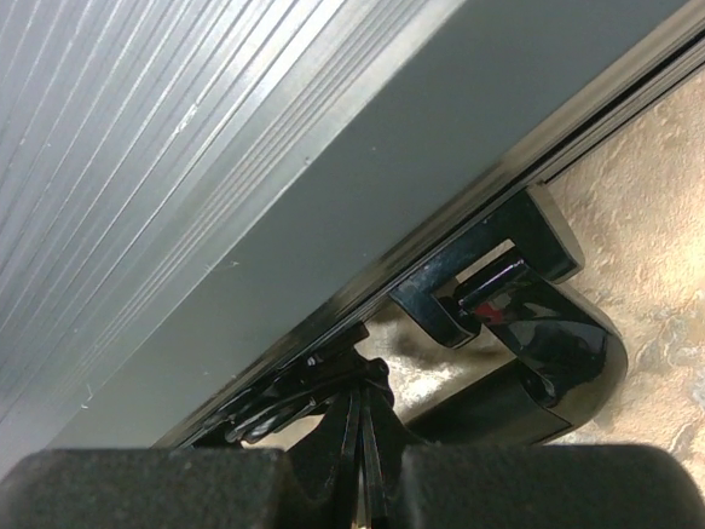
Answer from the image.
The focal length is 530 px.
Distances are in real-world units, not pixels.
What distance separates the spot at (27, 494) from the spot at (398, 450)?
6.5 centimetres.

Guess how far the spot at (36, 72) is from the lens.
8.5 centimetres.

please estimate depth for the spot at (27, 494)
3.2 centimetres.

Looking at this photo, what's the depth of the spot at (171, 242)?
7.7 centimetres.

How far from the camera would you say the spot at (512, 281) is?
10.7 centimetres.

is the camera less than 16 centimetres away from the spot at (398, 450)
Yes.

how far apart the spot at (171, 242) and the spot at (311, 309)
2.3 centimetres.

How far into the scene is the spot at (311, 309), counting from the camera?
7.5 centimetres.

